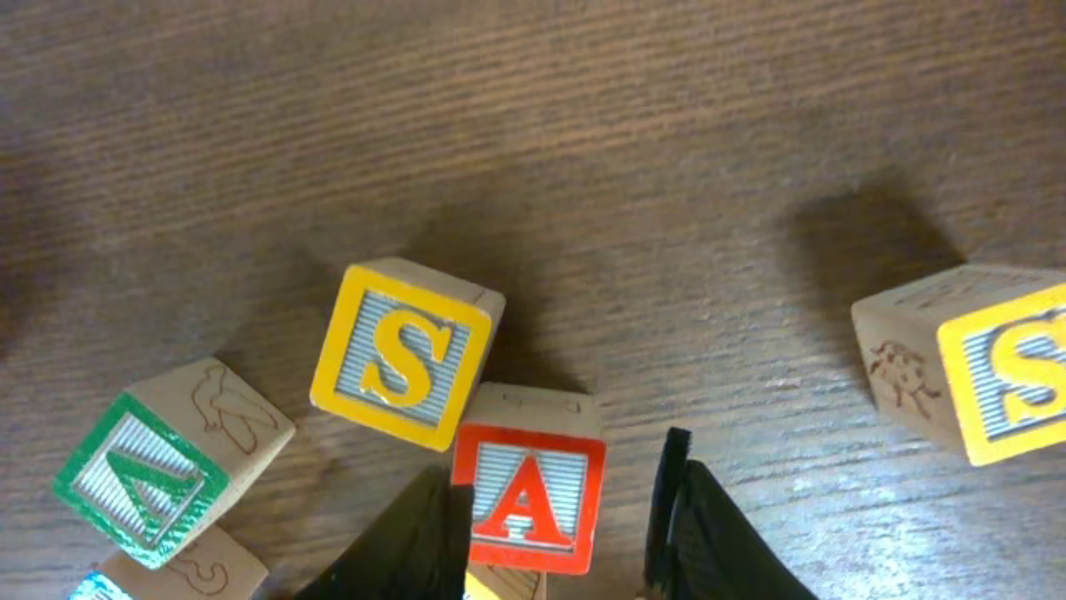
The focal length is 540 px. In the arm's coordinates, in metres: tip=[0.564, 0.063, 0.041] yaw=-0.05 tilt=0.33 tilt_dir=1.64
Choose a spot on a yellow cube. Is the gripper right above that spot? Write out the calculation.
Yellow cube: at (417, 317)
Spot straight below the gripper: (530, 463)
Error right in the image ≈ -0.023 m
Error up in the image ≈ 0.030 m
Image right, in the arm's axes = (cos(yaw), sin(yaw)) = (cos(-0.05), sin(-0.05)) = (0.999, -0.050)
Image up, in the arm's axes = (-sin(yaw), cos(yaw)) = (0.050, 0.999)
Move = error right · image right + error up · image up = -0.023 · (0.999, -0.050) + 0.030 · (0.050, 0.999) = (-0.021, 0.031) m
Goal = tip + move = (0.564, 0.063) + (-0.021, 0.031) = (0.543, 0.094) m
Length of the move = √((-0.021)² + 0.031²) = 0.037 m
Lined up (within 0.02 m)? 0.037 ≥ 0.02, so no
